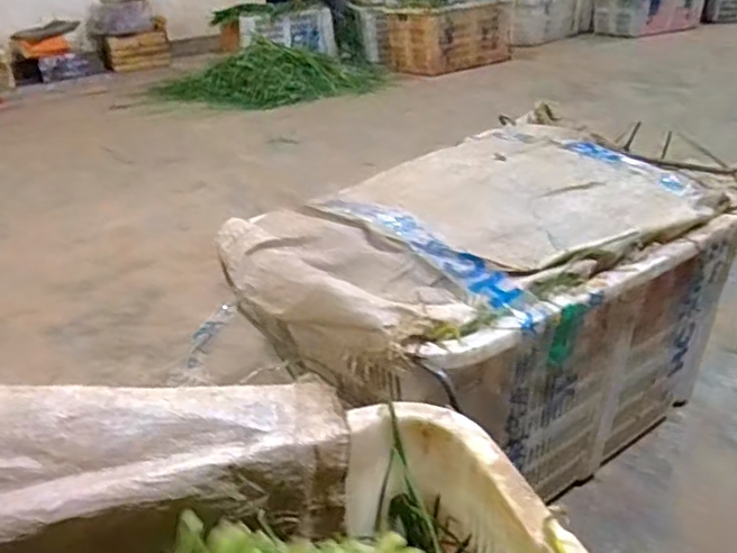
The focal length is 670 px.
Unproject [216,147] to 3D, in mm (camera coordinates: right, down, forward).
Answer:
(-620, -524, 2691)

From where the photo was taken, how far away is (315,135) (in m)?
2.81

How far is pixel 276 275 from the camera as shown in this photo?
0.78m

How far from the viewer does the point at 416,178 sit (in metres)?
1.01

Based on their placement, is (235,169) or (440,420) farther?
(235,169)

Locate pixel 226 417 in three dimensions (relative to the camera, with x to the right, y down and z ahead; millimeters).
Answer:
(-119, 118, 554)

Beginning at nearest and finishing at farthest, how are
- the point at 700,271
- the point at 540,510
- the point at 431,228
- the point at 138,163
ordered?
1. the point at 540,510
2. the point at 431,228
3. the point at 700,271
4. the point at 138,163

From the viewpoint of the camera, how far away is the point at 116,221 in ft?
6.76

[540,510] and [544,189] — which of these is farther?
[544,189]

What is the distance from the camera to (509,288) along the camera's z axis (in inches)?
28.48

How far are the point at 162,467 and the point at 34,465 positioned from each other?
0.327ft

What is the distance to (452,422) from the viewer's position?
0.56 metres

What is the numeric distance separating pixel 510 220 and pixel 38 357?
1.10 metres

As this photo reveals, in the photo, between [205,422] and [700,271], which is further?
[700,271]

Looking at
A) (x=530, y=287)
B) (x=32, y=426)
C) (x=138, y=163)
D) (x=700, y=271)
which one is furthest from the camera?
(x=138, y=163)

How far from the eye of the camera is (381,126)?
9.170 ft

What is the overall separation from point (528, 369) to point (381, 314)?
0.644 ft

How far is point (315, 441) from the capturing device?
1.809 ft

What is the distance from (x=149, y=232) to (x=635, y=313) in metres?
1.68

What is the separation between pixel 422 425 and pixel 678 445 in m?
0.65

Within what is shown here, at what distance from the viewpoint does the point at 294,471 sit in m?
0.55

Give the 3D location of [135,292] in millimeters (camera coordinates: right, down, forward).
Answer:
(-551, 38, 1551)

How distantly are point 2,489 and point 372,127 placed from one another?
2.44m
